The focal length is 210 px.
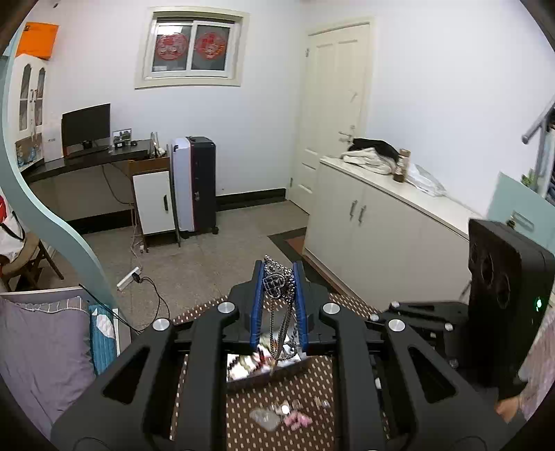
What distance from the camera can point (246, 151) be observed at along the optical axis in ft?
7.056

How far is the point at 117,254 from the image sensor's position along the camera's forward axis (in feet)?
4.351

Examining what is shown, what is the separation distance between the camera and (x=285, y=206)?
244.7 cm

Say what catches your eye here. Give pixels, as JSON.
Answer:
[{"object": "grey metal box", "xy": [264, 368]}, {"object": "silver chain necklace", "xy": [276, 283]}]

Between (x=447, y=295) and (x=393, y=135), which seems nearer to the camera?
(x=447, y=295)

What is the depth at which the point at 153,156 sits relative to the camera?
123.4cm

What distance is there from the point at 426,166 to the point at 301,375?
1.358 meters

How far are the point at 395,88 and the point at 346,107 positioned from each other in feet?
1.662

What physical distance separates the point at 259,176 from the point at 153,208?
1.291 metres

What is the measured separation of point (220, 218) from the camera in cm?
204.1

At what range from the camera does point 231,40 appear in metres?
1.543

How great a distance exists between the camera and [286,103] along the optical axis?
2.103 meters

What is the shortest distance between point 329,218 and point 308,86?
1487 mm

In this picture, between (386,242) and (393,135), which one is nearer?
(386,242)

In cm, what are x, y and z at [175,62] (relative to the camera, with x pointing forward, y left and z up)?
(143.7, 95.1, 139.8)

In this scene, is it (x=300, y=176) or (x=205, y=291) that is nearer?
(x=205, y=291)

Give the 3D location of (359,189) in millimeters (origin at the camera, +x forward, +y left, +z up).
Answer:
(1097, -431, 136)

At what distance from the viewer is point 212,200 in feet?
5.367
